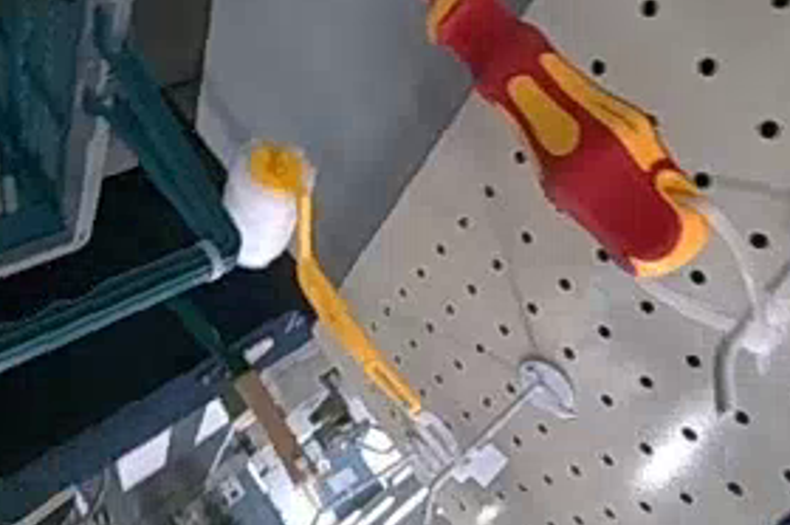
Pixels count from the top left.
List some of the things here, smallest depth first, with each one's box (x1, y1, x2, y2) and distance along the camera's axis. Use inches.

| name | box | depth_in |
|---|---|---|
| yellow brush | [226, 144, 423, 418] | 11.7 |
| white pegboard hook | [423, 358, 576, 525] | 12.9 |

